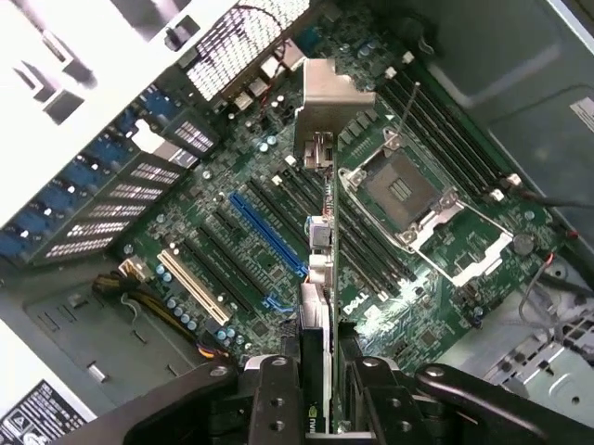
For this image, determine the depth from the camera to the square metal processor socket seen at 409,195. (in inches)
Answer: 13 in
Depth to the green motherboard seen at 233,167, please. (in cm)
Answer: 33 cm
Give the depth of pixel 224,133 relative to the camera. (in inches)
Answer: 13 in
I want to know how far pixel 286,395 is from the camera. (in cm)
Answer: 9 cm
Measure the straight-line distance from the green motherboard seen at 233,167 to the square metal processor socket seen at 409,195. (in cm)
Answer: 16 cm
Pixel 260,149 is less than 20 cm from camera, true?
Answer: No
